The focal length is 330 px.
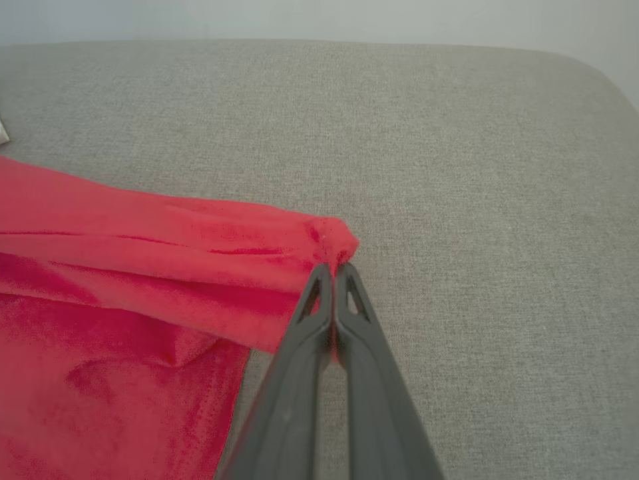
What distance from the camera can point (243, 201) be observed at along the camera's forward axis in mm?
211

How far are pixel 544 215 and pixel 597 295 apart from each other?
6.0 cm

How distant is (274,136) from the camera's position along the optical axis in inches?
9.59

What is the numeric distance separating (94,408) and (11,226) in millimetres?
101

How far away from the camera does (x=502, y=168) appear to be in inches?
8.94

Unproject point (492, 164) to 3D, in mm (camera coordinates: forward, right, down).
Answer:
(229, 125, -55)

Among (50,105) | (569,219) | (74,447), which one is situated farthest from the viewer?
(50,105)

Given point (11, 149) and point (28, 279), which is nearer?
point (28, 279)

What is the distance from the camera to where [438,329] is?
167 mm

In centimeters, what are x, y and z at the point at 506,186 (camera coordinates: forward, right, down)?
(21.8, 12.9, -3.7)

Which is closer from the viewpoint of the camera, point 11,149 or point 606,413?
point 606,413

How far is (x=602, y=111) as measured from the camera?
284 mm

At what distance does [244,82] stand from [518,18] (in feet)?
1.314

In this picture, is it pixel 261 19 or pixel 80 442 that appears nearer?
pixel 80 442

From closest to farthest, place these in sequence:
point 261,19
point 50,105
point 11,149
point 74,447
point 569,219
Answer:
point 74,447, point 569,219, point 11,149, point 50,105, point 261,19

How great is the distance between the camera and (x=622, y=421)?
0.140 m

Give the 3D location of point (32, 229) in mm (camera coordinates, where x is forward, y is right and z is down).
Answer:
(171, -144, -5)

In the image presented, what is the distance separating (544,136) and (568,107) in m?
0.064

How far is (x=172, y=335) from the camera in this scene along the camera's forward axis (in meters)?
0.163

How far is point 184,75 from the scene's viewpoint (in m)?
0.296

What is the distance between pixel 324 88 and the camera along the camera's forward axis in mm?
278

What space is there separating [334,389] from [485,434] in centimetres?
7.6

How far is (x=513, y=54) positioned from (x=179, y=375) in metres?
0.410
